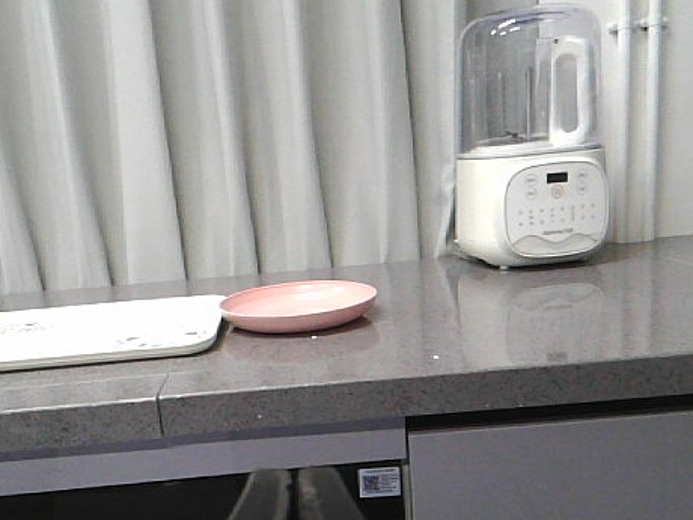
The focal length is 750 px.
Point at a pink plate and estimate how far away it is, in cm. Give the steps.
Pixel: (262, 300)
Opposite edges: (224, 313), (374, 300)
Span in the image = sqrt((374 - 224)**2 + (313 - 300)**2) = 151 px
Actual span ~ 17.9 cm
Depth = focal length * actual span / span in the image = 750 * 17.9 / 151 = 88.9 cm
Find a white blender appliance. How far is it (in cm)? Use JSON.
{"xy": [531, 178], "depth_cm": 101.5}
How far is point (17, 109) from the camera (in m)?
1.24
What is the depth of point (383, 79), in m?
1.20
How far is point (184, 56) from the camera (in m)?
1.22
